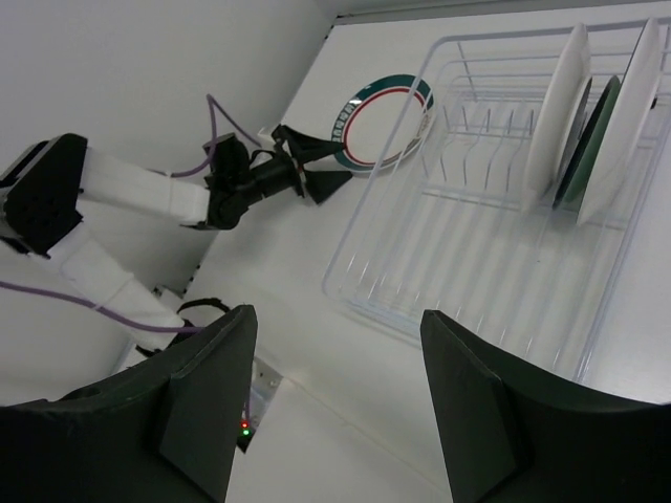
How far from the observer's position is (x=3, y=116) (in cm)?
64.9

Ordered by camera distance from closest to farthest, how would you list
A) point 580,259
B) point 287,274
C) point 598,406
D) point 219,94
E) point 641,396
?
point 598,406, point 641,396, point 580,259, point 287,274, point 219,94

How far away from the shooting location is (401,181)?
66.4 centimetres

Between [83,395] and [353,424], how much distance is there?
1.728ft

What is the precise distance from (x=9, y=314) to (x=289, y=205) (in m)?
0.54

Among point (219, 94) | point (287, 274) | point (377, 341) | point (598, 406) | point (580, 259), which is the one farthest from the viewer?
point (219, 94)

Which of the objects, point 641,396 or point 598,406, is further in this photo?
point 641,396

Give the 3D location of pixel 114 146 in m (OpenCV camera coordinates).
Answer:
(-0.435, -0.210, 0.779)

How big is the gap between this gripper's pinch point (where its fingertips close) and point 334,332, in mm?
484

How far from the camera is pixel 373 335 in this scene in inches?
23.18

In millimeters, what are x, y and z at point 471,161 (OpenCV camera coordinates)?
(190, -140, 610)

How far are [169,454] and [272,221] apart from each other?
0.73m

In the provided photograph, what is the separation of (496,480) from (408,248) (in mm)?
541

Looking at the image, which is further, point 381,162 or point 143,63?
point 143,63

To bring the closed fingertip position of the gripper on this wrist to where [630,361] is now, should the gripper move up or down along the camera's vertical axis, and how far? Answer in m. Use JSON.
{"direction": "down", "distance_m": 0.087}

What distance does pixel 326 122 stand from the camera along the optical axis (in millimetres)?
811

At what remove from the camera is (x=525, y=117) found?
0.59 m

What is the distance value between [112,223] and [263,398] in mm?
475

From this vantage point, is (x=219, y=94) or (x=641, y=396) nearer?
(x=641, y=396)

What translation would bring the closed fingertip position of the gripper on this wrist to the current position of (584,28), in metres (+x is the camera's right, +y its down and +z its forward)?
(0.228, -0.234, 0.232)

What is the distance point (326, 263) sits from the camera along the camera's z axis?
2.232ft

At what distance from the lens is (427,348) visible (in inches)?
5.47

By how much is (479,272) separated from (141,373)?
0.51 metres

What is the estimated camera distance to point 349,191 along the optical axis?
71.1 centimetres

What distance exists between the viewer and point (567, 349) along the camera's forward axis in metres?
0.46

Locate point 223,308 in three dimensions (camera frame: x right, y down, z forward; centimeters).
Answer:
(-20.9, 9.1, 72.1)

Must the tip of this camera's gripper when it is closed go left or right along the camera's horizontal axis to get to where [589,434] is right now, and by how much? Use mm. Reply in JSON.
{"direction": "right", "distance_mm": 32}
